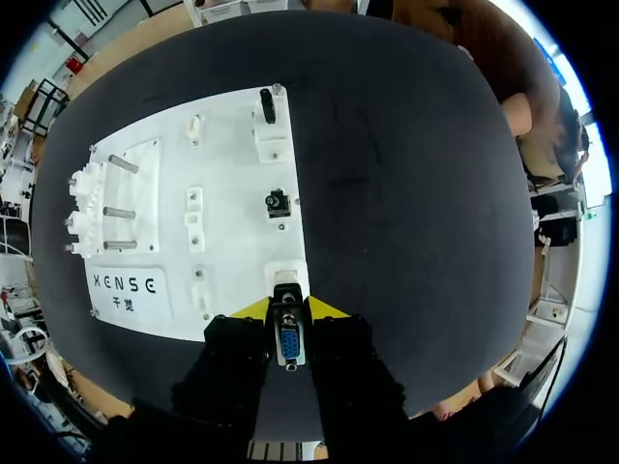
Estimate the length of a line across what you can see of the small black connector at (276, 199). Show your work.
True size ≈ 2.1 cm
Edges: (274, 189), (281, 216)
Apparent size = √((281 − 274)² + (216 − 189)²) = 28 px
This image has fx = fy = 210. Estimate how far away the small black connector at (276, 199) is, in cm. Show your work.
Depth = focal length × true size ÷ apparent size = 210 × 2.1 ÷ 28 = 15.8 cm
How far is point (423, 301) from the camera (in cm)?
17.8
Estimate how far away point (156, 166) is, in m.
0.166
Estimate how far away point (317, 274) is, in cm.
17.7
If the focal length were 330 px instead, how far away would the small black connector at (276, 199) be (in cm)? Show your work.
Depth = focal length × true size ÷ apparent size = 330 × 2.1 ÷ 28 = 24.8 cm
